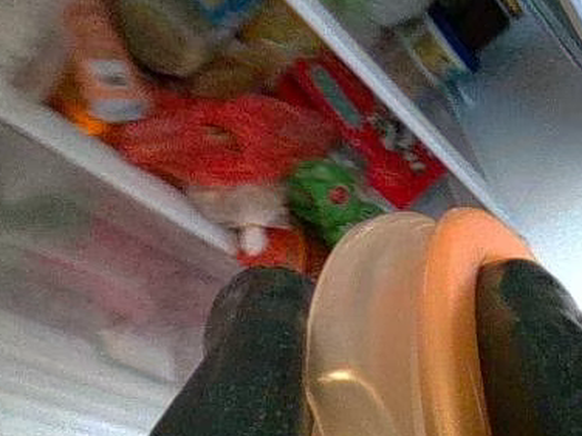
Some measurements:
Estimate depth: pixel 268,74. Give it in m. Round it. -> 0.58 m.
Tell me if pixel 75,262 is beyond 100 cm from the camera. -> No.
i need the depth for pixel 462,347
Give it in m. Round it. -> 0.07 m.
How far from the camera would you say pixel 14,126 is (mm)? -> 455 mm.
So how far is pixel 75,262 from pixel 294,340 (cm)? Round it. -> 55 cm.
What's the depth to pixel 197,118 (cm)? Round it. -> 53 cm.
